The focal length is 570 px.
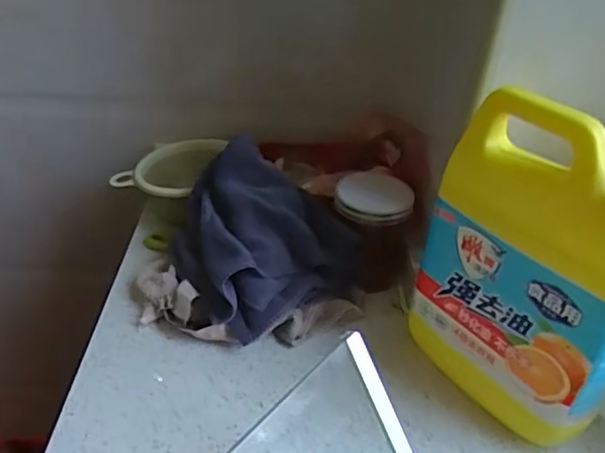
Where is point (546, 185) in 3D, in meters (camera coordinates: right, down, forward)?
(0.178, -0.030, 0.424)

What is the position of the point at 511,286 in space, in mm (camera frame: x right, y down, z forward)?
(164, 47, 456)

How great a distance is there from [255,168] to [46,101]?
33.4 cm

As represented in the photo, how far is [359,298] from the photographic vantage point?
0.63 meters

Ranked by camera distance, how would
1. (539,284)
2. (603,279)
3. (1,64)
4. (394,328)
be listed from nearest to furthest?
1. (603,279)
2. (539,284)
3. (394,328)
4. (1,64)

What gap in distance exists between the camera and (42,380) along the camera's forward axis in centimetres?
109.5

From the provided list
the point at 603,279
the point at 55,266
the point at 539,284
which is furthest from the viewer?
the point at 55,266

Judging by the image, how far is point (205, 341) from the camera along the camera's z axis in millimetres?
572

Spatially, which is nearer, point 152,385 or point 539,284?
point 539,284

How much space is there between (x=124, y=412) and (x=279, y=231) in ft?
0.75

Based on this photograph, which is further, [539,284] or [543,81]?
[543,81]

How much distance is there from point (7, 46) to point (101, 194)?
0.25 metres

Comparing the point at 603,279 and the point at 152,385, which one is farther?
the point at 152,385

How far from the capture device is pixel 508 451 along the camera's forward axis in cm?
49.7

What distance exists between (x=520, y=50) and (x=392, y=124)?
0.25 meters

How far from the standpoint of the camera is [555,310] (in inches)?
16.97

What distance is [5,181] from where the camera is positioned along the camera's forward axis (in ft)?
2.82

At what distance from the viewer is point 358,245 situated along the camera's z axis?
60.0 cm

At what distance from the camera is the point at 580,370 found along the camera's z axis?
1.415 feet

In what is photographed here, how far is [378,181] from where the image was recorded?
2.072 ft

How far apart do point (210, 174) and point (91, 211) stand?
365 mm

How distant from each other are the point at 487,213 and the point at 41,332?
0.88 meters

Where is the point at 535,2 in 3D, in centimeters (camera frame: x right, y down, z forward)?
(19.2, -18.5, 48.1)
